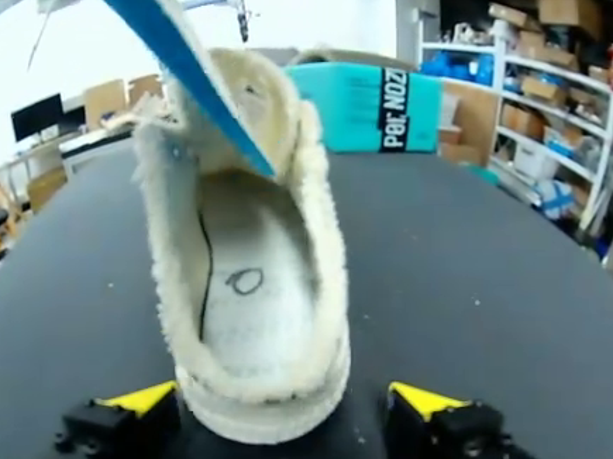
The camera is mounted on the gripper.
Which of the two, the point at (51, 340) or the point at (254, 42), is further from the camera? the point at (254, 42)
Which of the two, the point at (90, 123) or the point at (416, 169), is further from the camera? the point at (90, 123)
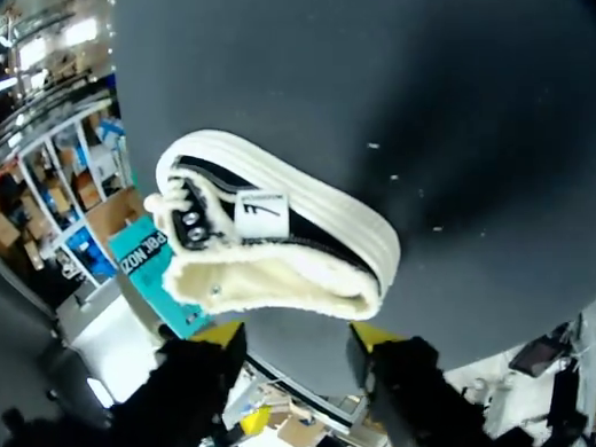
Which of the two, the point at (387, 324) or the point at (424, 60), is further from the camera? the point at (387, 324)
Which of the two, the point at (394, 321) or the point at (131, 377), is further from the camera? the point at (131, 377)
